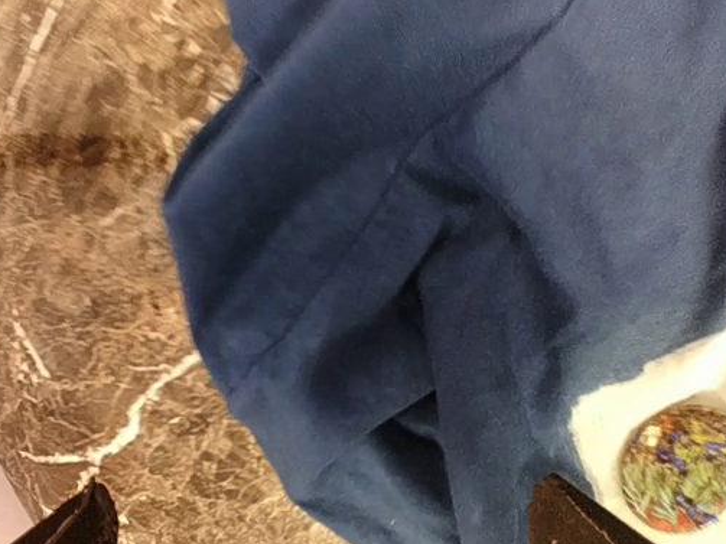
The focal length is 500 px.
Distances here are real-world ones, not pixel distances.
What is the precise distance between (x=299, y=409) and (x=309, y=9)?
0.113 m

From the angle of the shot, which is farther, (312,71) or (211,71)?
(211,71)

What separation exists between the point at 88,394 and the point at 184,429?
6.3 cm

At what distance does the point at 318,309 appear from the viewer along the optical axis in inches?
5.50

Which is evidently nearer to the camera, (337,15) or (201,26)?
(337,15)

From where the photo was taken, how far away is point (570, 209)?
11.6 centimetres

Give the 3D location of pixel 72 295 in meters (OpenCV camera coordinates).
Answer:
(-0.137, 0.012, 0.207)

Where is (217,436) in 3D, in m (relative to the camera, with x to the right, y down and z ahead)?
(-0.059, 0.069, 0.191)

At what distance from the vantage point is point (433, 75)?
0.107 metres

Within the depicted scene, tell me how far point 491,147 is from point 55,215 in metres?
0.197

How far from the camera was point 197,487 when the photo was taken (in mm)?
202

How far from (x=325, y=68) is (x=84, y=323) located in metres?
0.174

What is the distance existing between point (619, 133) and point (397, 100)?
2.17 inches

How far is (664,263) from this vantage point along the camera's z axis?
11.6 centimetres

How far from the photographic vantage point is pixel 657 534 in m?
0.126

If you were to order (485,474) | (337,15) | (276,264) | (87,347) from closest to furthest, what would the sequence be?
(337,15) → (485,474) → (276,264) → (87,347)

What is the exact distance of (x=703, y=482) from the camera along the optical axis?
0.119m

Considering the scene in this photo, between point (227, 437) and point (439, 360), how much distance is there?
0.105 metres

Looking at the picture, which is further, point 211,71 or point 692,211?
point 211,71

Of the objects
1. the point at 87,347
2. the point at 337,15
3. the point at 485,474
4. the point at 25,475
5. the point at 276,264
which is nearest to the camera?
the point at 337,15

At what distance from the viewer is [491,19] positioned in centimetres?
9.7

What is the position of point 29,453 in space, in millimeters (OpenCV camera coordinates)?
(-211, 121, 253)

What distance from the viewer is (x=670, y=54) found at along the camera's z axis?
0.096 metres
